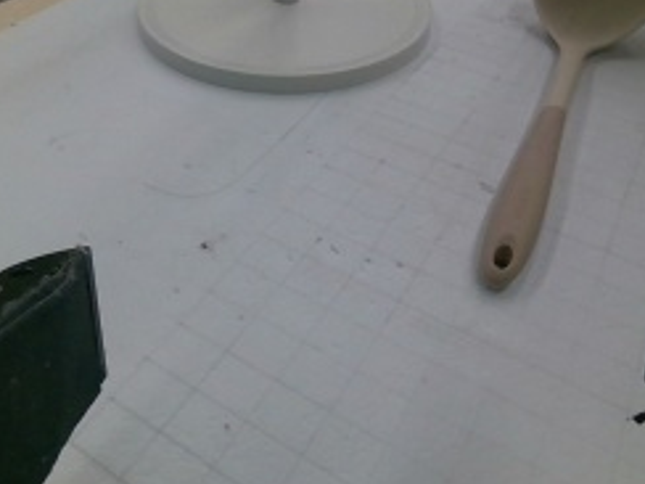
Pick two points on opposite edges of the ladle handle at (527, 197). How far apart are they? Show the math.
Actual size ~ 2.3 cm
Endpoints: (498, 188), (546, 204)
Size in the image = sqrt((546 - 498)**2 + (204 - 188)**2) = 51 px
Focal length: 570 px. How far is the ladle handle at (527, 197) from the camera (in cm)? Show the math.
Distance = focal length * actual size / size in the image = 570 * 2.3 / 51 = 25.7 cm
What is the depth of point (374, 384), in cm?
21.4
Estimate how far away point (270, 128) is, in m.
0.33
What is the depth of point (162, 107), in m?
0.34
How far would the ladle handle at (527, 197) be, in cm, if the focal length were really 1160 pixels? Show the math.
Distance = focal length * actual size / size in the image = 1160 * 2.3 / 51 = 52.3 cm
